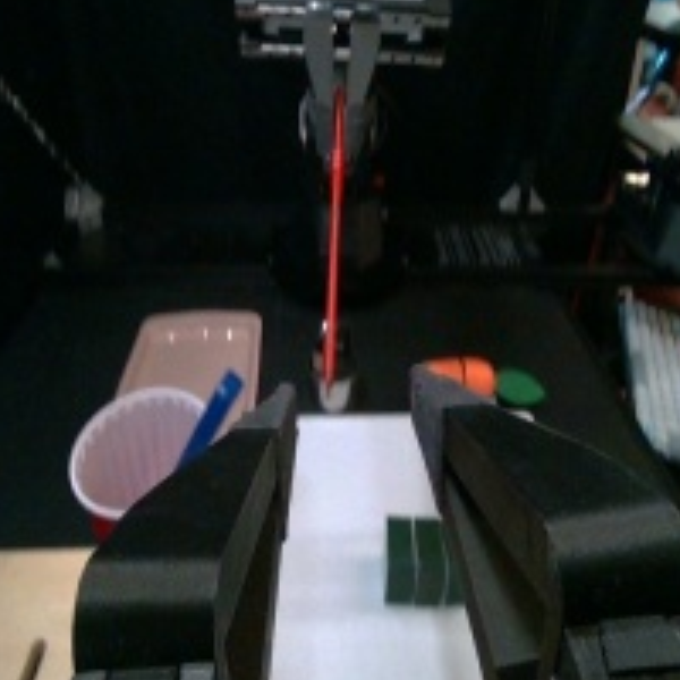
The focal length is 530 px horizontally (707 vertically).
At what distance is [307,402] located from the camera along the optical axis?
59.6cm

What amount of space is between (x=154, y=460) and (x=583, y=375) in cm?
49.3

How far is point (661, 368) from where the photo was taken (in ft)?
2.616

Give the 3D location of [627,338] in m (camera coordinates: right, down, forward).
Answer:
(0.471, -0.002, 0.851)

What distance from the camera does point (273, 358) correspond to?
2.134ft

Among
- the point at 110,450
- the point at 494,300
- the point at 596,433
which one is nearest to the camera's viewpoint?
the point at 110,450

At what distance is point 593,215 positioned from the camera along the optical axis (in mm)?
855

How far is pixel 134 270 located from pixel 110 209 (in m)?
0.179

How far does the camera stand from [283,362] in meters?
0.645

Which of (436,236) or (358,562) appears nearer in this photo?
(358,562)

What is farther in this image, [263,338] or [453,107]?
[453,107]

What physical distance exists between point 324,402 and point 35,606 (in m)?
0.336

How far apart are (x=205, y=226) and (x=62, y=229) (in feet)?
0.736

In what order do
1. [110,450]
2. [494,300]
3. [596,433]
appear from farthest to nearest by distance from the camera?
[494,300] > [596,433] > [110,450]

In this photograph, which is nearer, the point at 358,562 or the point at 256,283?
the point at 358,562

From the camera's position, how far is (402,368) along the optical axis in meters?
0.643

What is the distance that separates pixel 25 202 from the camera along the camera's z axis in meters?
0.739

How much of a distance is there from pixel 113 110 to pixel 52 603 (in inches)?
27.74

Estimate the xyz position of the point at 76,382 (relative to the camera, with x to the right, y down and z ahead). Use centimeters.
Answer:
(-31.1, 3.7, 61.9)

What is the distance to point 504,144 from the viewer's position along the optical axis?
880 millimetres

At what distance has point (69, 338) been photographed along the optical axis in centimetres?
68.2

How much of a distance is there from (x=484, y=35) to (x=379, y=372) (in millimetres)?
453

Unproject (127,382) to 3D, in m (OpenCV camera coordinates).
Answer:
(-0.245, 0.037, 0.607)
